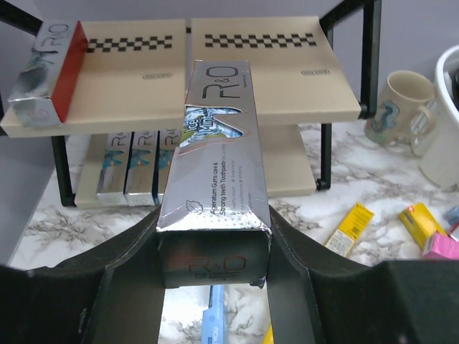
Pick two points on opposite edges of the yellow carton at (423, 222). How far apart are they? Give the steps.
True span: about 4.7 cm
Endpoints: (410, 232), (432, 217)
Apparent span = sqrt((432 - 410)^2 + (232 - 217)^2) = 27 px
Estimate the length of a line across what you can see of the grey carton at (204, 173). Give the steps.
True span: about 4.5 cm
Endpoints: (169, 174), (263, 172)
Apparent span = sqrt((263 - 169)^2 + (174 - 172)^2) = 94 px
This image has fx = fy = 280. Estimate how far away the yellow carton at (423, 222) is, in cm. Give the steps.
Depth = focal length * true span / apparent span = 280 * 4.7 / 27 = 48.7 cm
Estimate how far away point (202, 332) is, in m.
0.40
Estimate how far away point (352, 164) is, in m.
0.61
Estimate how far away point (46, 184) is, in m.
0.60
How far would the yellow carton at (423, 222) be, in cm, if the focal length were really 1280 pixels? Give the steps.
Depth = focal length * true span / apparent span = 1280 * 4.7 / 27 = 222.8 cm
